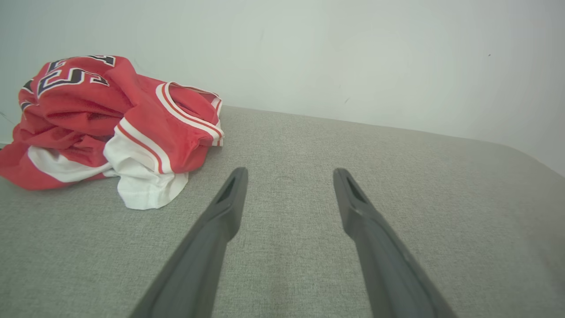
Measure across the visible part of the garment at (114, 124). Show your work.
Real size: about 13.8 cm
Edges: (105, 177), (127, 59)
Size in pixels = sqrt((127 - 105)^2 + (177 - 59)^2) = 120 px
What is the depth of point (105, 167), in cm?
22.1
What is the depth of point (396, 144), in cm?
40.0
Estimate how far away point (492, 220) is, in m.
0.266
